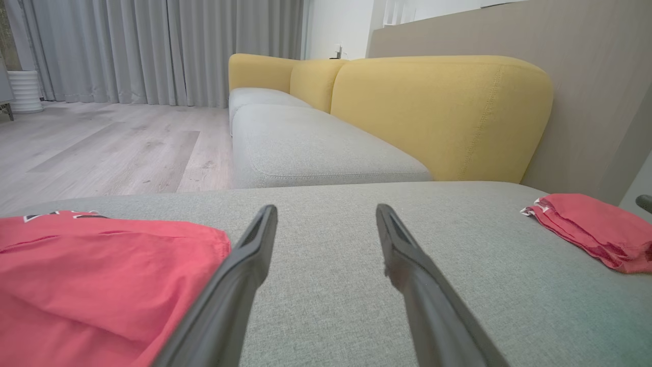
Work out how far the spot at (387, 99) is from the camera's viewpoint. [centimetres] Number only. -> 103.8
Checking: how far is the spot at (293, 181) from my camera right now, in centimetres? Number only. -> 58.4
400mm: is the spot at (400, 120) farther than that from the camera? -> Yes.
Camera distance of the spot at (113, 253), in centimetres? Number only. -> 18.3
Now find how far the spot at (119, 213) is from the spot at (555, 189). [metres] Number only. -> 1.070
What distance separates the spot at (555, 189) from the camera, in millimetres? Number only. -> 748
